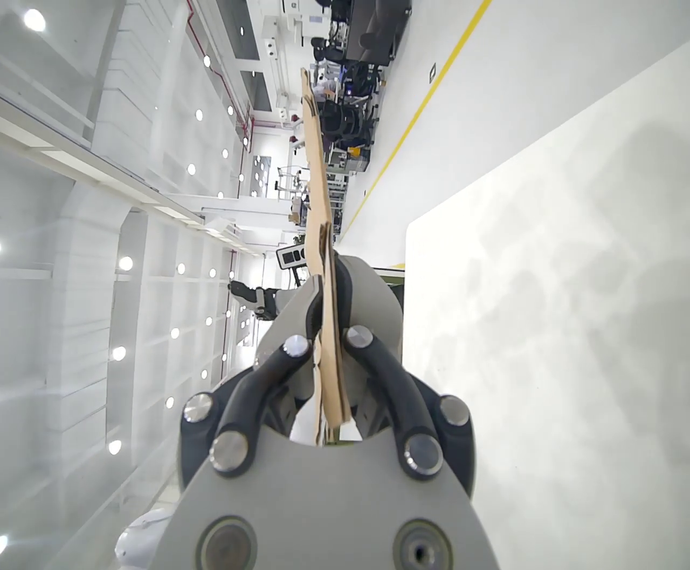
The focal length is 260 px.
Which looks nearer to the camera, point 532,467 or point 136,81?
point 532,467

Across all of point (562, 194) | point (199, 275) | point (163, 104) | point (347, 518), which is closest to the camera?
point (347, 518)

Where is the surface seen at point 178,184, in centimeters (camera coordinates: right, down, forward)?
(-334.3, -189.1, 536.1)

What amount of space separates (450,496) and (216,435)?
0.06m

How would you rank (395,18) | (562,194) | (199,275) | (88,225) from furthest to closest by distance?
(199,275) → (88,225) → (395,18) → (562,194)

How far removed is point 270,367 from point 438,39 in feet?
9.71

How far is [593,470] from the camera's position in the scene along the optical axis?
208 mm

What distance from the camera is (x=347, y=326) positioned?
100mm

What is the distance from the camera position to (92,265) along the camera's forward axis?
3.87 metres

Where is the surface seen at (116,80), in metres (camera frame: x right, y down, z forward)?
(-3.419, -3.034, 3.680)

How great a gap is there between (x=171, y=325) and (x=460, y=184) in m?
6.09

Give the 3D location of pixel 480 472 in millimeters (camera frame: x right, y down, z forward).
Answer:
(222, 303, 361)

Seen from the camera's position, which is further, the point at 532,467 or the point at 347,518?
the point at 532,467

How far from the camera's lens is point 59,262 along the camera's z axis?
3.37 metres

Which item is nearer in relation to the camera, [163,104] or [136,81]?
[136,81]

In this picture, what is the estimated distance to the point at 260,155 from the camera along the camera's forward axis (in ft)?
23.85

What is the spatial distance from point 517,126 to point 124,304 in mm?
5847

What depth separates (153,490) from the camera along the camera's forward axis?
4.41 m

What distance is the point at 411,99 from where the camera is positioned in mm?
2604

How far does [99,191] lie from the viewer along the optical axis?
3.86 m

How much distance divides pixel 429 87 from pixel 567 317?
8.561ft

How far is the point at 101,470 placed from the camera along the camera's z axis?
3667mm

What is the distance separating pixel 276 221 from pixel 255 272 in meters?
2.42
